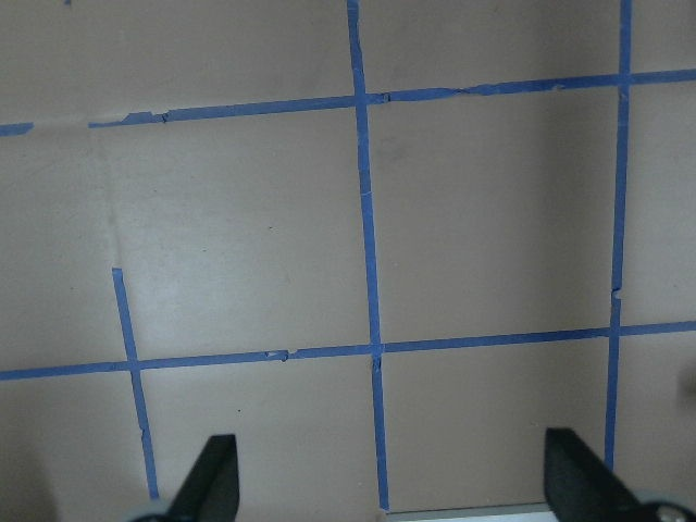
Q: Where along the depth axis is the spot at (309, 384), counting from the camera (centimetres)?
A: Roughly 51.9 centimetres from the viewpoint.
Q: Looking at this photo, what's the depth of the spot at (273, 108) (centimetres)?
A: 46.0 centimetres, roughly.
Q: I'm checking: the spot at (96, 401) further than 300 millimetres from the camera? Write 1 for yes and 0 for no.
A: 1
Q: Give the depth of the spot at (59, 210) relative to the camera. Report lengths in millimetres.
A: That's 481 millimetres.
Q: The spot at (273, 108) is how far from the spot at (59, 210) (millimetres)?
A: My estimate is 227 millimetres.
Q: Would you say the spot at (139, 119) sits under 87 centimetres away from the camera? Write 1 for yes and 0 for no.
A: 1
